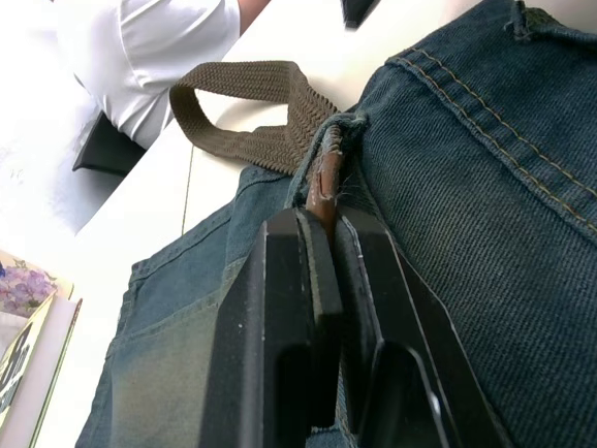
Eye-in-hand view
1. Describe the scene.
Black gripper fingers are closed around part of a blue denim item with a looped woven strap. It lies on a pale surface, with what look like books or magazines at the left edge. Someone in a white top is partly visible in the background.
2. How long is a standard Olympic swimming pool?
50 metres
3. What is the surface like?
It is a smooth, white or cream tabletop.
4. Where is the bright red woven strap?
The woven strap is brown, not red.
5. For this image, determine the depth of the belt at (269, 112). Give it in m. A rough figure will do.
0.32
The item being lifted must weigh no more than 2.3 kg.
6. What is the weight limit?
The weight limit is 2.3 kg.
